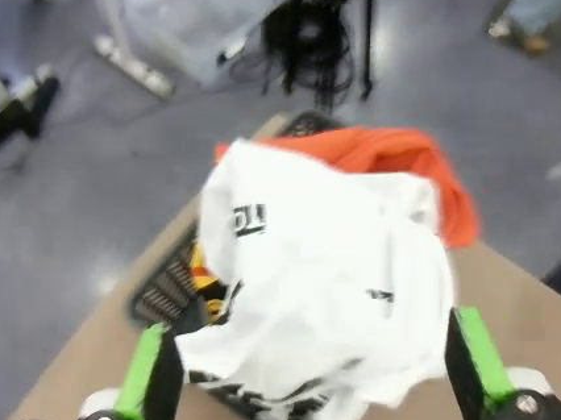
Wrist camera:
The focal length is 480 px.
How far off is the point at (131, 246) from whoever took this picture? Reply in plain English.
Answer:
The distance between the lens and the point at (131, 246) is 156.0cm.
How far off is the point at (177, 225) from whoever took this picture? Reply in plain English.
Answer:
The distance between the lens and the point at (177, 225) is 60.9cm.
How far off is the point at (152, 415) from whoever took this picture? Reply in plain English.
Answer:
The distance between the lens and the point at (152, 415) is 11.0cm.
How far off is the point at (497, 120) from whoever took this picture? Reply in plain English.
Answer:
The distance between the lens and the point at (497, 120) is 170.7cm.
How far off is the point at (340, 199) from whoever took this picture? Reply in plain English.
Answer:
The distance between the lens and the point at (340, 199) is 39.8cm.
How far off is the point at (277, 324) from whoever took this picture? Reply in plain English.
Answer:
The distance between the lens and the point at (277, 324) is 35.2cm.
